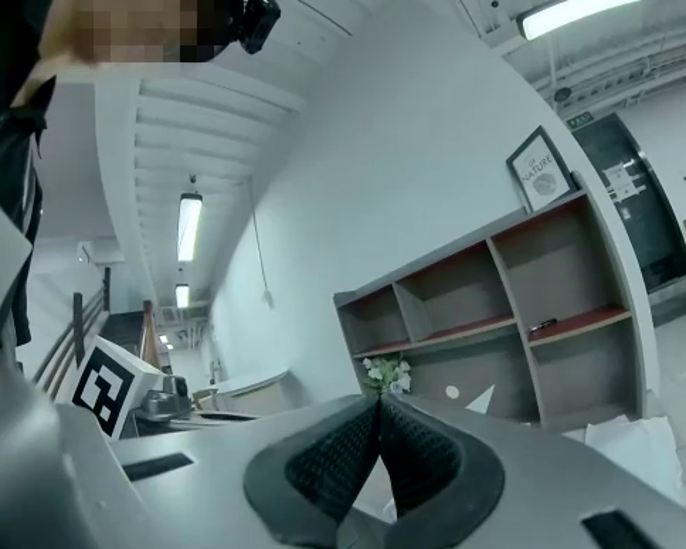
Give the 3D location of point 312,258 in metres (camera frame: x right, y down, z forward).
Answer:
(-0.173, -0.088, 1.223)

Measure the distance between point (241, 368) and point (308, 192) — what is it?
8.470 ft

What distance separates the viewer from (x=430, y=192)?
2.207 feet

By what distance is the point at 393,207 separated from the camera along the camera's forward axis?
0.795m

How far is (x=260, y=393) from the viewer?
1.057 m

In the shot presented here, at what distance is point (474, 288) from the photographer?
0.567 meters

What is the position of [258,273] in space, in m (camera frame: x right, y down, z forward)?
(-0.744, -0.017, 1.883)

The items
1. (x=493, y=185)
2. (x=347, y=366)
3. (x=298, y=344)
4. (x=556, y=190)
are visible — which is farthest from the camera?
(x=298, y=344)

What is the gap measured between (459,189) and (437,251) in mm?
217

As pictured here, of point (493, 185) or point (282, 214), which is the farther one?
point (282, 214)

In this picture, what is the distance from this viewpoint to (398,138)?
76.2cm

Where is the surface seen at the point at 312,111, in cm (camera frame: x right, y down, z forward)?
(-23.5, -106.0, 124.5)

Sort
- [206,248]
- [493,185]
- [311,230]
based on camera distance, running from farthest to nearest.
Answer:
[206,248] > [311,230] > [493,185]

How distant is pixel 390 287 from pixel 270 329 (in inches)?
53.87

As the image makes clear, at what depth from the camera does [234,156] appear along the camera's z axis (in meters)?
1.795

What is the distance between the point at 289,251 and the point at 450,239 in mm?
1057

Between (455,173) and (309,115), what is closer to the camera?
(455,173)

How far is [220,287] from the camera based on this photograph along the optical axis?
323.8 cm

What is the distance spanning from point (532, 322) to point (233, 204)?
9.189 ft

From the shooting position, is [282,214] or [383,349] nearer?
[383,349]

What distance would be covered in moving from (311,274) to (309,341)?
1.356 feet

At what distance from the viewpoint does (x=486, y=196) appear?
52.9 centimetres

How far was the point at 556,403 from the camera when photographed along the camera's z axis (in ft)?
1.152
